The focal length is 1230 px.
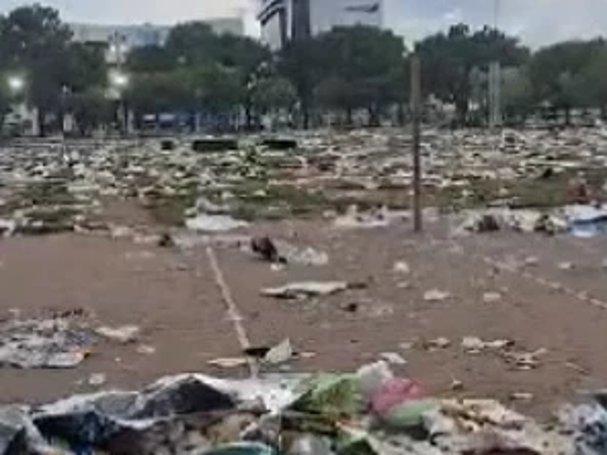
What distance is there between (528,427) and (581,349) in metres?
1.78

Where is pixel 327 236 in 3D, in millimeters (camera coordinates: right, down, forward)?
(252, 99, 13157)

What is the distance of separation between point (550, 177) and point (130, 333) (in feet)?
46.9

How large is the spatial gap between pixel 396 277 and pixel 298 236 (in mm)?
3518

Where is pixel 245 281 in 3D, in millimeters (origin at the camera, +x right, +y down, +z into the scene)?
(-461, 429, 9673)

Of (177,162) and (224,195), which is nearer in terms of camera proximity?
(224,195)

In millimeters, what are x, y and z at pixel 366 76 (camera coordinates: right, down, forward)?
(4012, -9675, 79253)

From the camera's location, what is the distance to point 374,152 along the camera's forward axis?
33.6m

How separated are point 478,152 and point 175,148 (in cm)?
1364

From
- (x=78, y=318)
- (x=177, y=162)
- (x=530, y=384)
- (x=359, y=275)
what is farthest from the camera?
(x=177, y=162)

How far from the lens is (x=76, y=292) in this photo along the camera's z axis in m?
9.37

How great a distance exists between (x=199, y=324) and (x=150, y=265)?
3173 millimetres

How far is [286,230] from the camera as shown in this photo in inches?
548

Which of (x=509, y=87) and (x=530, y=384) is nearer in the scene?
(x=530, y=384)

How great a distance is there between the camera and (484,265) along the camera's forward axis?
1042cm

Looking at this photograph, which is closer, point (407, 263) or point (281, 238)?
point (407, 263)

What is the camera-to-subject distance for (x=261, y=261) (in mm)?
10913

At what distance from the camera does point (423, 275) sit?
9851mm

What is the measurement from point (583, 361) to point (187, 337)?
237 cm

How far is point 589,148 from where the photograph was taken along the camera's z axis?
31451 millimetres

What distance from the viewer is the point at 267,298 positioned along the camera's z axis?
346 inches

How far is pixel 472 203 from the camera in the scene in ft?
54.1

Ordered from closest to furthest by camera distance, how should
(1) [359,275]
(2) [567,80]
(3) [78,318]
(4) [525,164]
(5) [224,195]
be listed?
(3) [78,318] → (1) [359,275] → (5) [224,195] → (4) [525,164] → (2) [567,80]
